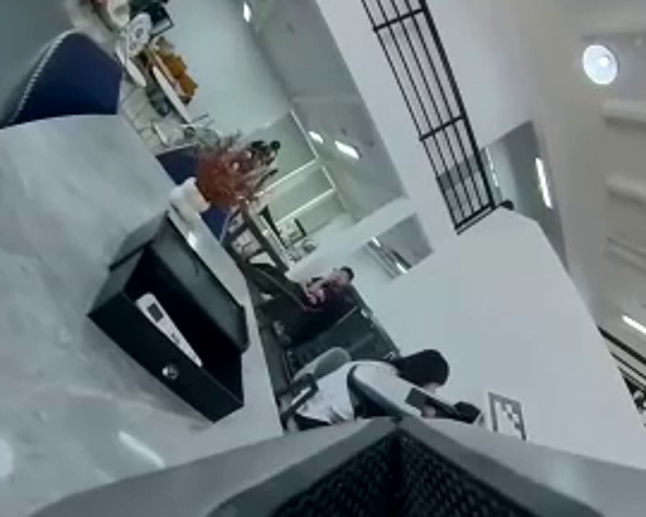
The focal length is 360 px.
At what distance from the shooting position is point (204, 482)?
0.077 meters

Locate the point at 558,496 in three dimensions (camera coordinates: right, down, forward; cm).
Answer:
(4.6, 5.0, 5.7)

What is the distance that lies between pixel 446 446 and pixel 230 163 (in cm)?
93.5

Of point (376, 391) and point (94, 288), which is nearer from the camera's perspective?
point (376, 391)

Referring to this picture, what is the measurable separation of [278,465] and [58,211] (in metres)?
0.508

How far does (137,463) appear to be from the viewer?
12.94 inches

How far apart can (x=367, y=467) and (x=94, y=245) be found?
20.79 inches

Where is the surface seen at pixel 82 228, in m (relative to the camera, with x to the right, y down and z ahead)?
(-0.343, -0.039, 0.483)

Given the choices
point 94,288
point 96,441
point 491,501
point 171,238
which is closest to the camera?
point 491,501

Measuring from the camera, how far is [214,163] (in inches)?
36.24

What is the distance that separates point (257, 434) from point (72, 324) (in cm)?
37.4

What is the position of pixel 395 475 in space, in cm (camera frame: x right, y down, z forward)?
(2.0, 6.6, 10.0)

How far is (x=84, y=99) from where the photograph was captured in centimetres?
69.0

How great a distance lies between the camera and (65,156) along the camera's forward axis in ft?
1.723

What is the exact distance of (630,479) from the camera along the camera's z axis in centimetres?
5.5

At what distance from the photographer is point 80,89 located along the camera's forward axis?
658mm

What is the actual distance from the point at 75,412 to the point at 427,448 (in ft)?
1.122

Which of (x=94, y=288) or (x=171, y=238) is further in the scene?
(x=171, y=238)

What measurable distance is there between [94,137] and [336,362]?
1.528 metres

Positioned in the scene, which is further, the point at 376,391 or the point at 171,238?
the point at 171,238

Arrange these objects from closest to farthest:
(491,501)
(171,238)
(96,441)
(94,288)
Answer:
(491,501)
(96,441)
(94,288)
(171,238)

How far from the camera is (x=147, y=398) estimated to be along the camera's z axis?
41.1cm

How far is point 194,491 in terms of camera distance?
7.3cm
